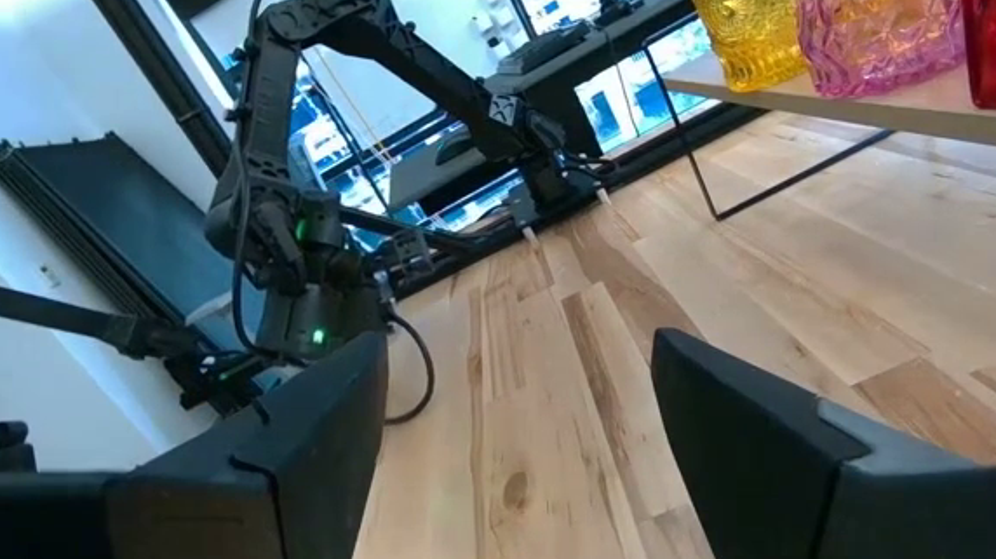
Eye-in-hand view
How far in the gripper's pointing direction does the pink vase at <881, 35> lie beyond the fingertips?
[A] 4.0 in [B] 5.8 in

B

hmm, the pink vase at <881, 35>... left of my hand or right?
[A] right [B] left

A

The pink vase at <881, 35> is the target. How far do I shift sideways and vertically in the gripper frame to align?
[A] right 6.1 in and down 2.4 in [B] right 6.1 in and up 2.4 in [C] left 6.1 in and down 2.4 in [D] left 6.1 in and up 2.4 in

B

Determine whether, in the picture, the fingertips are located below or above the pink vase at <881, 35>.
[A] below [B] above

A

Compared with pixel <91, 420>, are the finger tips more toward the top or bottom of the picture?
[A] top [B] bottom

A

